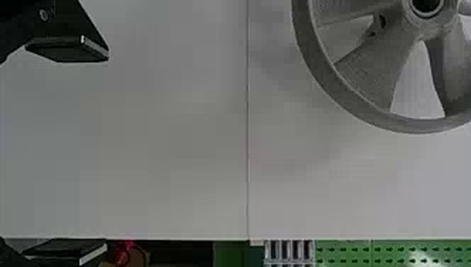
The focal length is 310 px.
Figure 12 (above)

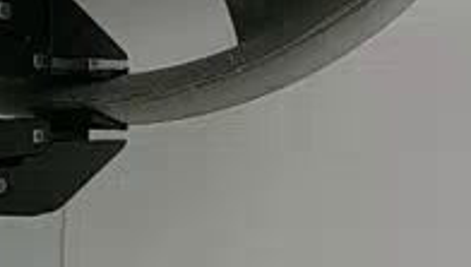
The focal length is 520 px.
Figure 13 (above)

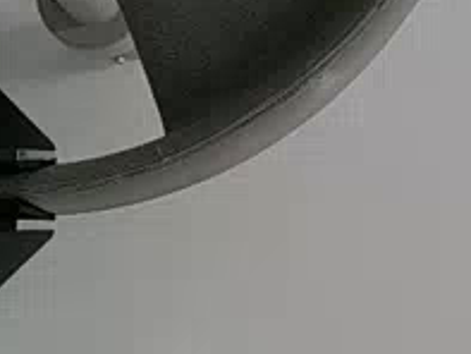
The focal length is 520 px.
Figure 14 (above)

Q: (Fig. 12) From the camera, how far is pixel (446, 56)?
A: 35.3 centimetres.
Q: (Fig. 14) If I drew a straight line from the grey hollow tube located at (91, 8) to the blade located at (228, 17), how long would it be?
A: 16.9 centimetres.
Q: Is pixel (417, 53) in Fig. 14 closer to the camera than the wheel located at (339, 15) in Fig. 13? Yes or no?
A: No.
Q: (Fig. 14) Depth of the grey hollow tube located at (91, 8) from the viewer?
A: 29.8 centimetres.
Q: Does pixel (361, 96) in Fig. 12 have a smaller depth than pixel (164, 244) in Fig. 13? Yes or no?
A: Yes.
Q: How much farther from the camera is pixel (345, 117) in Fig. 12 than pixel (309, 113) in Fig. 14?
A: 30.4 centimetres.
